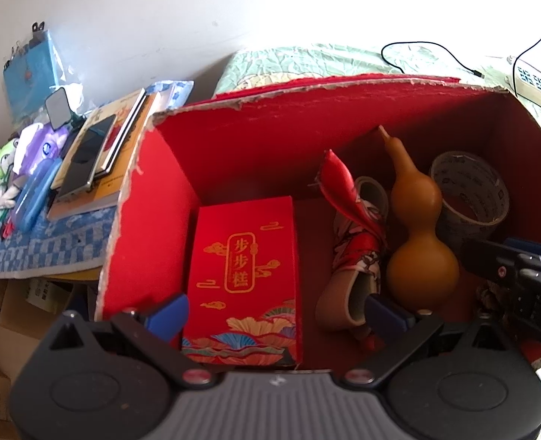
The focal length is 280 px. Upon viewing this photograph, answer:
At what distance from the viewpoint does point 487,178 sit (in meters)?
0.20

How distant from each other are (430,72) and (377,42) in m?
0.15

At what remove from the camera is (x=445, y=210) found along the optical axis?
0.18 metres

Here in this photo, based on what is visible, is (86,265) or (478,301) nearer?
(478,301)

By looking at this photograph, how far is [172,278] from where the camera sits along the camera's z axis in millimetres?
185

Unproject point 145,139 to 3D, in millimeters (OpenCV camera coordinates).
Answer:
(-83, -54, 166)

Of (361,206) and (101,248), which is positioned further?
(101,248)

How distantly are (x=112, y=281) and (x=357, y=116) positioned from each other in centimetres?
19.0

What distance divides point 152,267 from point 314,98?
0.501ft

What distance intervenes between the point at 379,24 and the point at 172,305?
1.955 ft

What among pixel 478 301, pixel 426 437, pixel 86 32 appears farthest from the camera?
pixel 86 32

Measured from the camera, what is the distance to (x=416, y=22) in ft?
1.32

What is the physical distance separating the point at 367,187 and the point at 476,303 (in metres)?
0.14

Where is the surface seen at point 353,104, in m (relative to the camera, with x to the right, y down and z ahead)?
(0.058, -0.082, 0.178)

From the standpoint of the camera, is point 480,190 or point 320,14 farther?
point 320,14

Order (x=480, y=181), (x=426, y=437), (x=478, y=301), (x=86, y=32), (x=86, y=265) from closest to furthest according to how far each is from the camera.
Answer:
(x=426, y=437)
(x=478, y=301)
(x=480, y=181)
(x=86, y=265)
(x=86, y=32)

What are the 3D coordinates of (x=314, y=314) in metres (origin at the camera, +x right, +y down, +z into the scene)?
(0.034, 0.075, 0.209)

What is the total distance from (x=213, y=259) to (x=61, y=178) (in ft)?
1.16

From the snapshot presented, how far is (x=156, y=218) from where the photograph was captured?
0.569 ft

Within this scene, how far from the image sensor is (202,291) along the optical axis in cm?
19.1

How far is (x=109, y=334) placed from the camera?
78 mm

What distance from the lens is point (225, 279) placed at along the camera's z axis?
195 millimetres

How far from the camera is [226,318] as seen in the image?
0.18 meters
